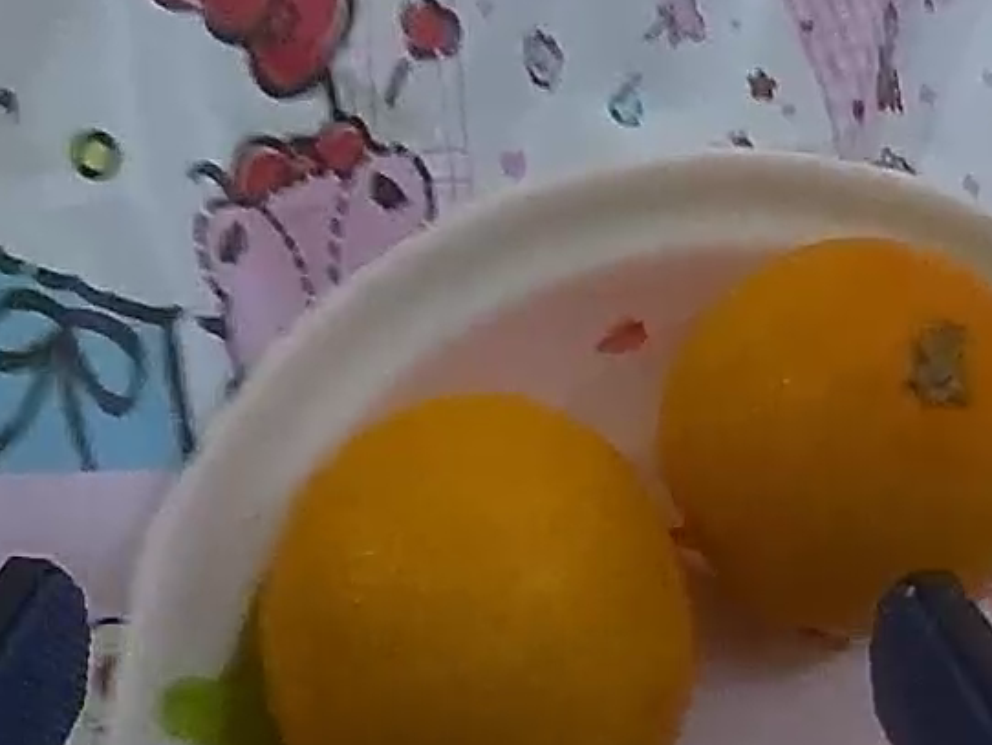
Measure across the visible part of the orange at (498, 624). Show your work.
True size ≈ 5.6 cm
Opposite edges: (262, 669), (685, 590)
Apparent size = √((685 − 262)² + (669 − 590)²) = 430 px
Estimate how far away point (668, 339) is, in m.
0.190
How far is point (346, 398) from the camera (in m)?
0.173
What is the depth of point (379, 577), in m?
0.129
